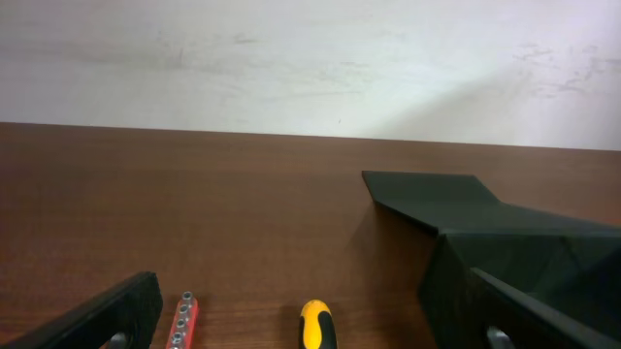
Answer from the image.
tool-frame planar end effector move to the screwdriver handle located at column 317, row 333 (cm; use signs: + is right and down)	(0.5, 13.7)
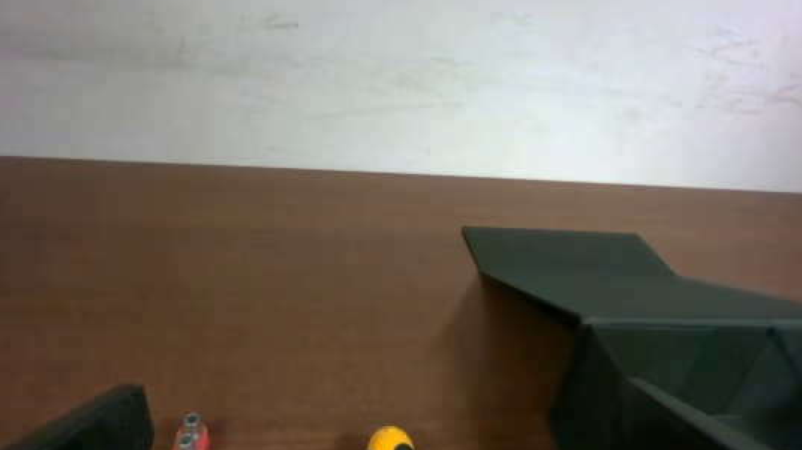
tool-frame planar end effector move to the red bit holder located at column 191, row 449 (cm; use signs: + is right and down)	(-10.1, 14.0)
